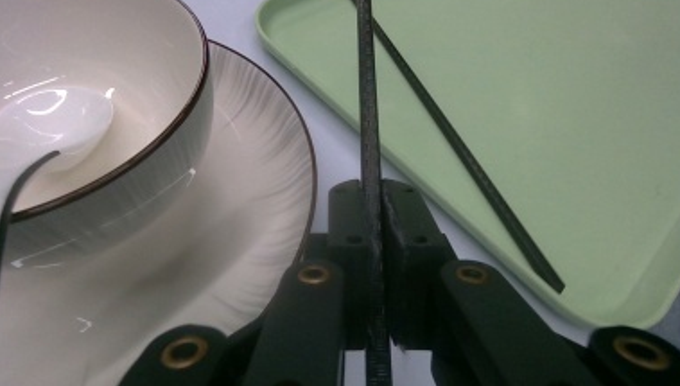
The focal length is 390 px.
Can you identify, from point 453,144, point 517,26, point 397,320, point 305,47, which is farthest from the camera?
point 517,26

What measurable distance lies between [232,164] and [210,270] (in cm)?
5.1

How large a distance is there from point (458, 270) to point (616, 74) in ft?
0.885

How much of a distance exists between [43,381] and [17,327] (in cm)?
2.3

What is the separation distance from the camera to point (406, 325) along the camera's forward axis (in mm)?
80

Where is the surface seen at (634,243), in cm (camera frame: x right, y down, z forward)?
(14.7, 2.5, 19.5)

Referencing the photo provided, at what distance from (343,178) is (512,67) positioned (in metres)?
0.146

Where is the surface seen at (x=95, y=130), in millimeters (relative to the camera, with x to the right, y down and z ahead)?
(-97, -25, 152)

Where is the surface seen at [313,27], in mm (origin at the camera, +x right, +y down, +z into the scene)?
(-17, -106, 247)

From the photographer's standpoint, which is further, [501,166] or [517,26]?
[517,26]

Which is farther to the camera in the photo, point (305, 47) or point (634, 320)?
point (305, 47)

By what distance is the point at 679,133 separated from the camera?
0.242m

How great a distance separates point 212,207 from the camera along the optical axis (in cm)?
17.0

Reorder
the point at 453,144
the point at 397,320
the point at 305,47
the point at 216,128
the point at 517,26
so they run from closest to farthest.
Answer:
the point at 397,320, the point at 216,128, the point at 453,144, the point at 305,47, the point at 517,26

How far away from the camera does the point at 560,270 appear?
0.182 meters

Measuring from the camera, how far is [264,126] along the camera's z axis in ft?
0.595

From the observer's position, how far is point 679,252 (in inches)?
7.61

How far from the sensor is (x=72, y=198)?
0.093 m

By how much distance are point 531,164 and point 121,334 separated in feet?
0.686

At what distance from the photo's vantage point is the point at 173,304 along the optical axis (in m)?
0.147

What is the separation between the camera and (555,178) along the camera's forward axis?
0.210m

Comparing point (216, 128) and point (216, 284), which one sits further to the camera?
point (216, 128)

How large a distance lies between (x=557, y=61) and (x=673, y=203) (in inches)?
4.42
